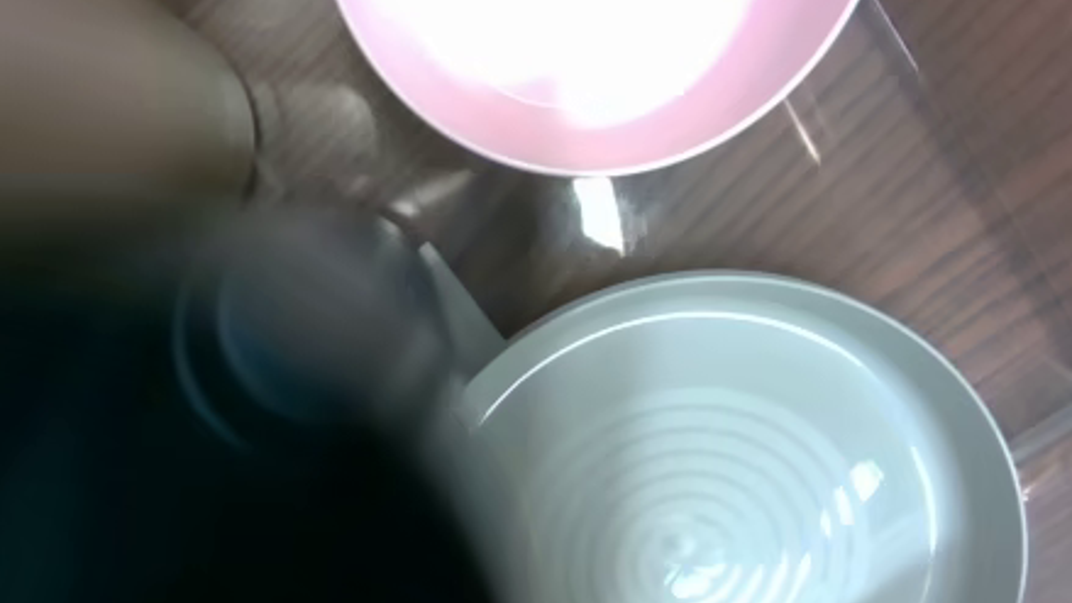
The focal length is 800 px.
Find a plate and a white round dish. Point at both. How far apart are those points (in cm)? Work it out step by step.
Plate: pixel (501, 62), depth ≈ 20.7 cm
White round dish: pixel (760, 548), depth ≈ 25.3 cm
Difference in the image plane ≈ 16.2 cm
Depth difference = 25.3 − 20.7 = 4.6 cm
Distance = √(difference in the image plane² + depth difference²) = √(16.2² + 4.6²) = 16.8 cm
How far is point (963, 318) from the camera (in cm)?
25.0
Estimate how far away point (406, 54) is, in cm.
18.8
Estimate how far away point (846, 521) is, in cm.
25.0
